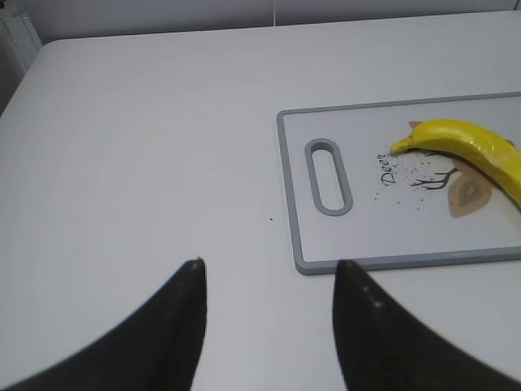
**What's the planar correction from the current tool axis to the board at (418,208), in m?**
right: 0.150; down: 0.088

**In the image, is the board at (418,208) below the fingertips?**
no

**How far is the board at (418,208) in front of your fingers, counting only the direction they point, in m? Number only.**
0.262

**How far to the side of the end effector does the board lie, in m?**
right: 0.150

